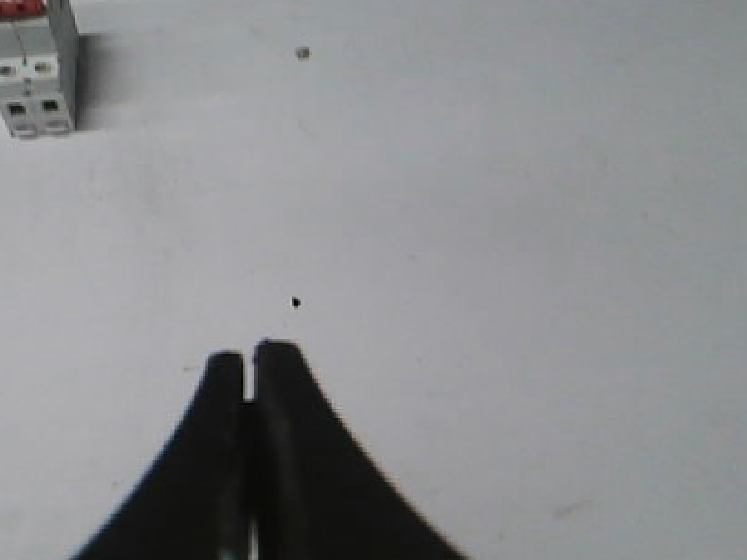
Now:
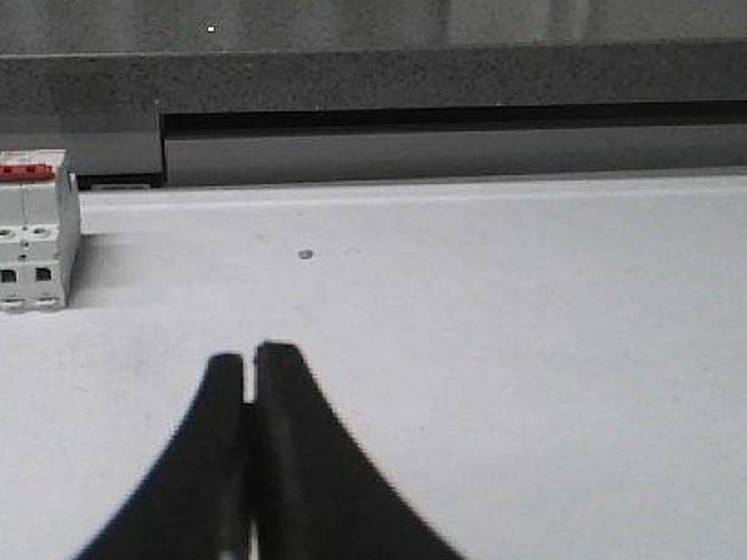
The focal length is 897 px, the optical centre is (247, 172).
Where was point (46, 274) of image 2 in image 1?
[53, 106]
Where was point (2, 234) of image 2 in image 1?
[4, 72]
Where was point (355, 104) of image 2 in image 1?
out of view
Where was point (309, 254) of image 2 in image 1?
[306, 53]
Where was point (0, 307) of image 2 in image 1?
[14, 134]
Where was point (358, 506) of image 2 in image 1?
on the gripper
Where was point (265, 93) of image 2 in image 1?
out of view
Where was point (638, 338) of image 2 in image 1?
[616, 141]
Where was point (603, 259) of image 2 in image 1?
[594, 43]
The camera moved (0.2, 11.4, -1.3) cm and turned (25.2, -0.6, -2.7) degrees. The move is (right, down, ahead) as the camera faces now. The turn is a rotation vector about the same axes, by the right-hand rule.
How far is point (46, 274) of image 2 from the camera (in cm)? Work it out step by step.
Match in image 1: (53, 106)
Lens distortion: small
Without the rotation = (53, 106) rotated by (-25.2, 0.6, 2.7) degrees = (44, 506)
Parallax in y = 506 − 274 = 232 px
Pixels from centre = 506 − 172 = 334 px
Depth = (focal length × move down − pixels from centre × move ahead) / parallax = (897 × 11.4 − 334 × (-1.3)) / 232 = (10225.8 − (-434.2)) / 232 = 10660 / 232 = 45.9 cm
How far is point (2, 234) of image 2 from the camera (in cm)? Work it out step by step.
Match in image 1: (4, 72)
Lens distortion: small
Without the rotation = (4, 72) rotated by (-25.2, 0.6, 2.7) degrees = (-1, 465)
Parallax in y = 465 − 234 = 231 px
Pixels from centre = 465 − 172 = 293 px
Depth = (focal length × move down − pixels from centre × move ahead) / parallax = (897 × 11.4 − 293 × (-1.3)) / 231 = (10225.8 − (-380.9)) / 231 = 10606.7 / 231 = 45.9 cm
